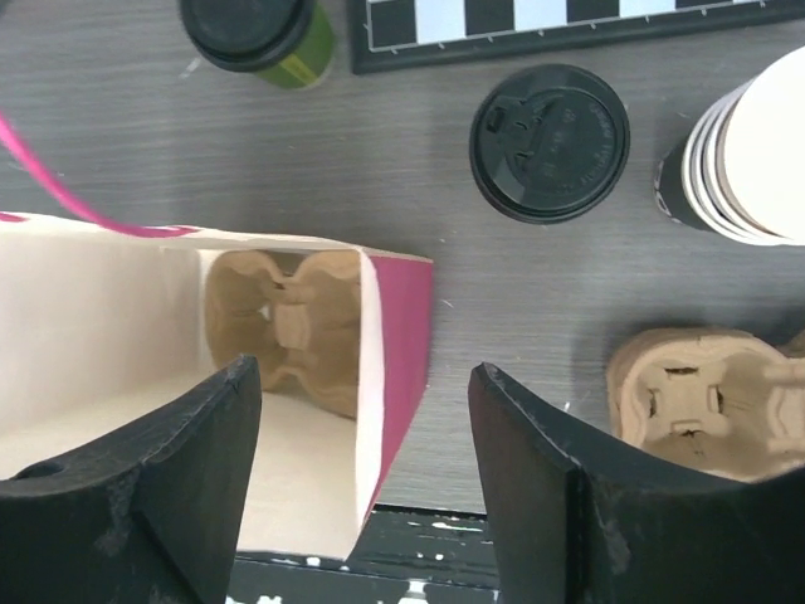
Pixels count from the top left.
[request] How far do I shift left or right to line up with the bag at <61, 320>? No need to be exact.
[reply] Left 18 cm
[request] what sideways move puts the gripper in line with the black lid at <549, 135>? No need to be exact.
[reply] Right 10 cm
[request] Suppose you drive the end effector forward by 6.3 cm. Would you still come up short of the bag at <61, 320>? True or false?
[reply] True
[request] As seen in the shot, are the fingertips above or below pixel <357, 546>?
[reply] Above
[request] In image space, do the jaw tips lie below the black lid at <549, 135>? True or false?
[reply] True
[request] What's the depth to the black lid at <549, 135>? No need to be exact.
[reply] About 30 cm
